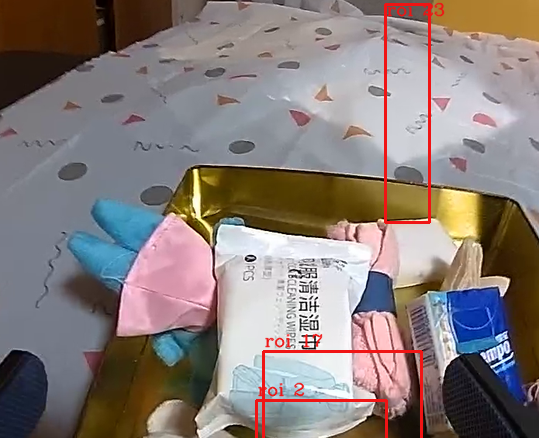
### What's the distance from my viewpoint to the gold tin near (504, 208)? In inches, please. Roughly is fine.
15 inches or so.

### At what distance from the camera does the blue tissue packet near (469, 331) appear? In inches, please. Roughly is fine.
9 inches, roughly.

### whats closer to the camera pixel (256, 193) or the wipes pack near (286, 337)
Looks like the wipes pack near (286, 337).

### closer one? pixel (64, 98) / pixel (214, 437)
It's pixel (214, 437).

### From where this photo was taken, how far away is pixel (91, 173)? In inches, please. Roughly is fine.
It's roughly 18 inches from the lens.

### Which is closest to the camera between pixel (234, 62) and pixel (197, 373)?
I'd say pixel (197, 373).

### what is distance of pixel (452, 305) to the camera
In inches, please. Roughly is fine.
I'd estimate 9 inches.

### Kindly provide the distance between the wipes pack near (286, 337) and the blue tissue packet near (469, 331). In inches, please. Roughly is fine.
~4 inches

